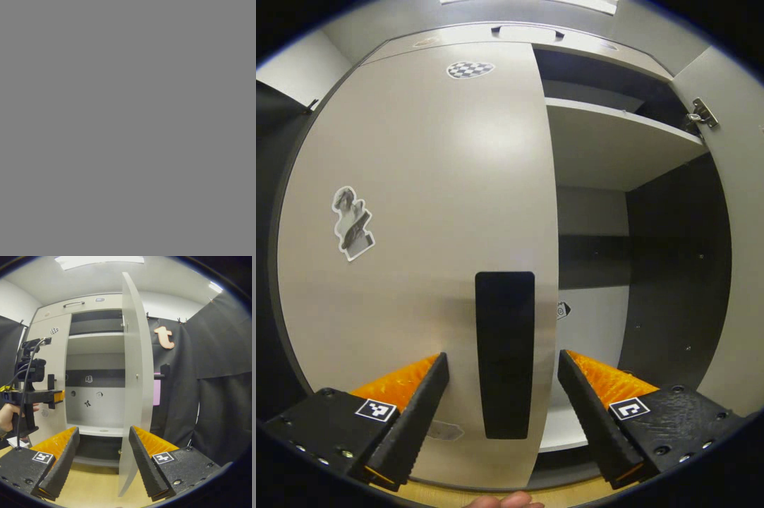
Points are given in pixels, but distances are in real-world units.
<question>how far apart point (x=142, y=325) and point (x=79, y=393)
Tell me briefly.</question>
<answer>Just about 16.1 in.</answer>
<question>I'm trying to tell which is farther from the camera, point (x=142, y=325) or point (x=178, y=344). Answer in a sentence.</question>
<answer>My answer is point (x=178, y=344).</answer>
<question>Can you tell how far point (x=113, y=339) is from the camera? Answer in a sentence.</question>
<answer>That's 11.9 in.</answer>
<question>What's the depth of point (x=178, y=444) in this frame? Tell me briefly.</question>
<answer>24.3 in from the camera.</answer>
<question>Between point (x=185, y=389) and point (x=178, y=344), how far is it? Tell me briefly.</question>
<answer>Approximately 11.3 in.</answer>
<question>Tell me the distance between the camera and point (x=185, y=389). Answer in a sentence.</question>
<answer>I'd estimate 23.7 in.</answer>
